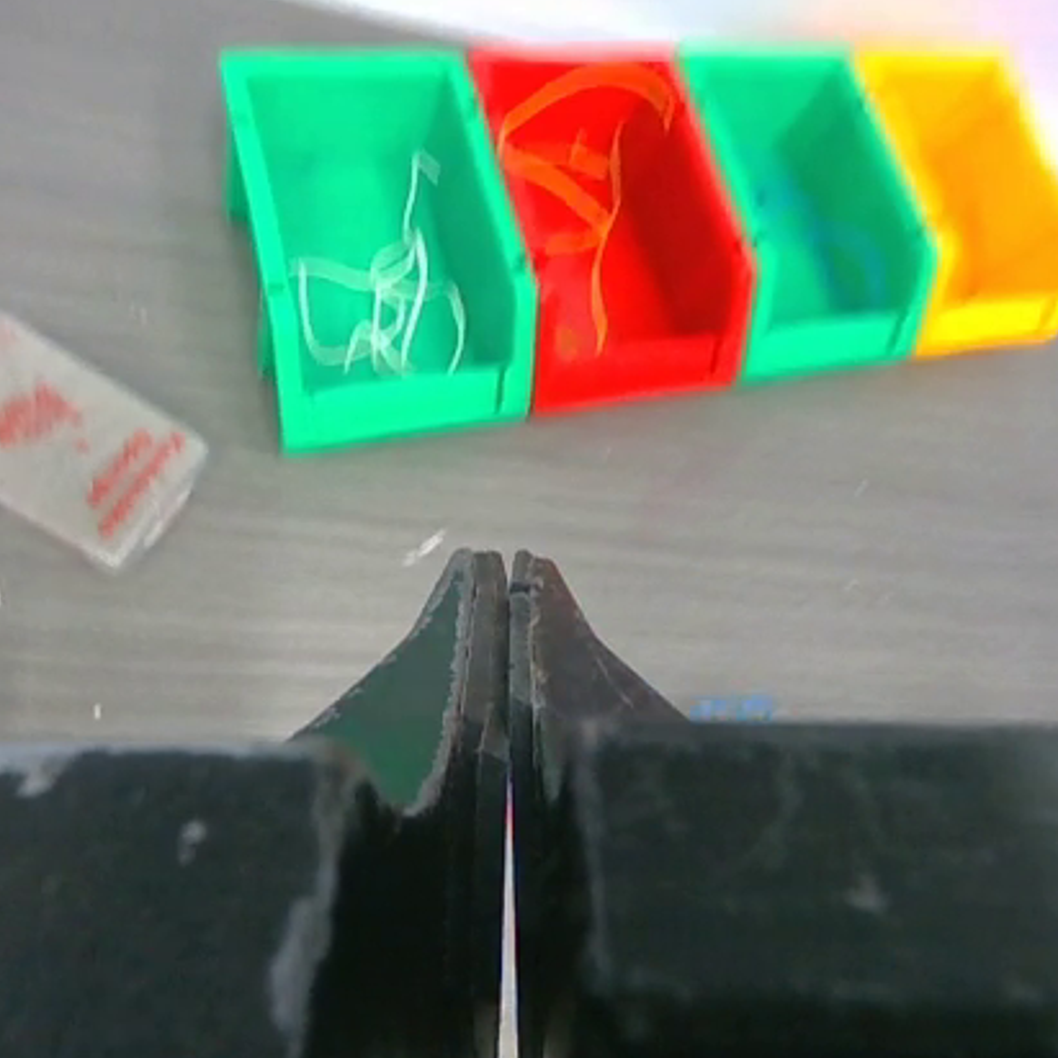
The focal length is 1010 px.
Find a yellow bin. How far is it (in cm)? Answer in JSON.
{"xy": [1007, 222], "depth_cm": 63.6}
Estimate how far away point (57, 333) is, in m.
0.471
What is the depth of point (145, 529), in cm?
42.6
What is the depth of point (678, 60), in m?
0.545
